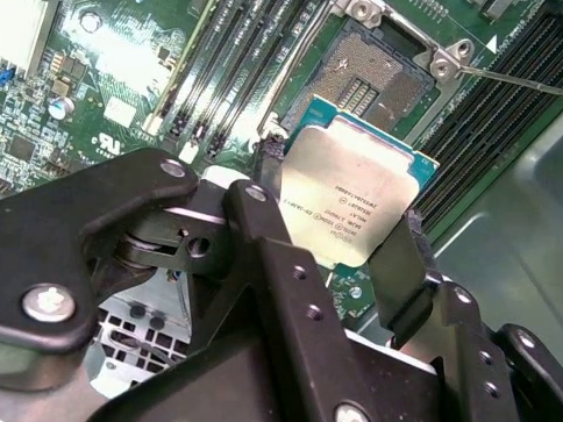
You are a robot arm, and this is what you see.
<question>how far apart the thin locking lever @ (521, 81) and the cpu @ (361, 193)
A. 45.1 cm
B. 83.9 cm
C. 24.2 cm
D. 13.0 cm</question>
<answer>D</answer>
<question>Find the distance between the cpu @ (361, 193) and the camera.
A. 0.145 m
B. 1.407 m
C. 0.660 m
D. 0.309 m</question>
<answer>A</answer>
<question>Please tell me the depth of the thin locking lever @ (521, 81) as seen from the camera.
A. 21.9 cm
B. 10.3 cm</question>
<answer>A</answer>
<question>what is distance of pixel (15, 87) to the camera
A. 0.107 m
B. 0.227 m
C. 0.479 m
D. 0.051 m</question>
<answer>B</answer>
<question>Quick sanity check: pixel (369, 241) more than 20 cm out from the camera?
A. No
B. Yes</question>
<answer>A</answer>
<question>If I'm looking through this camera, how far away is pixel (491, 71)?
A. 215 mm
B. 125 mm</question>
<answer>A</answer>
